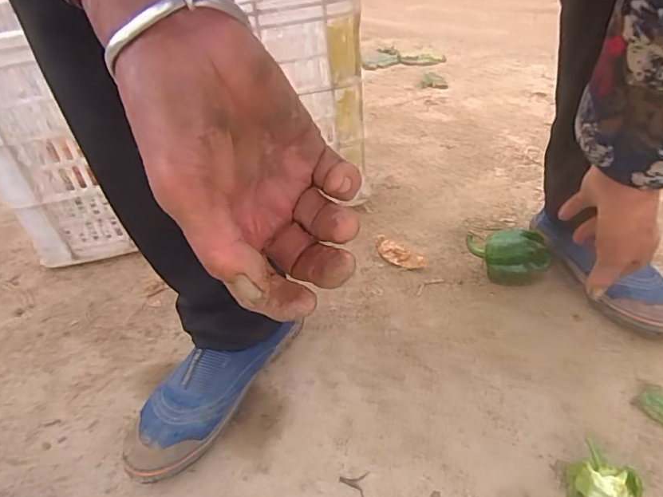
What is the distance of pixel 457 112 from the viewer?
1.037 metres

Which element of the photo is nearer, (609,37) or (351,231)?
(351,231)

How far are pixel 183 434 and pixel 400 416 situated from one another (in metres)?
0.201

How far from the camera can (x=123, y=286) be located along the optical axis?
25.35 inches

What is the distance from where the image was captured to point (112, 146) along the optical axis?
37.2 centimetres

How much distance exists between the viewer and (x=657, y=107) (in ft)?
1.023

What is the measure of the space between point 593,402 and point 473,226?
310 mm

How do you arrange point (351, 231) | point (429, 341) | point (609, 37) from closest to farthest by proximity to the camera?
point (351, 231) < point (609, 37) < point (429, 341)

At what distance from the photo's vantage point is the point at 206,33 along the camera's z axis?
7.66 inches

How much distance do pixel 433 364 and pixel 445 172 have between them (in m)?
0.423

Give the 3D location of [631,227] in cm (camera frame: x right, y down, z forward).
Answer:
(24.3, -1.5, 37.8)

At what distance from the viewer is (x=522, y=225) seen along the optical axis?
0.682m

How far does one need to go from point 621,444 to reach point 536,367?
103 millimetres

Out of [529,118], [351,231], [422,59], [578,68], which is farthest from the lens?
[422,59]

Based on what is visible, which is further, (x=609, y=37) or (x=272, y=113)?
(x=609, y=37)

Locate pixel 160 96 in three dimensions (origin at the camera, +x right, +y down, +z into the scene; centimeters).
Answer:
(-6.3, -5.5, 18.4)

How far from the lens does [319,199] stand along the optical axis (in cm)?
23.2

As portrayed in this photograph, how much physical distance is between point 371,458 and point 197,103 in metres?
0.340

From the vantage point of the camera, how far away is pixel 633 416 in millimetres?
413

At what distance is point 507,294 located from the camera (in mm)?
561

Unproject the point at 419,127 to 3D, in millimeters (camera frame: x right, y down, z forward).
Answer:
(177, -237, 969)

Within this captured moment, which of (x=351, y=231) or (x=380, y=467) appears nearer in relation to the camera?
(x=351, y=231)

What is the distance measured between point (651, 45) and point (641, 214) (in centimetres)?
13.3
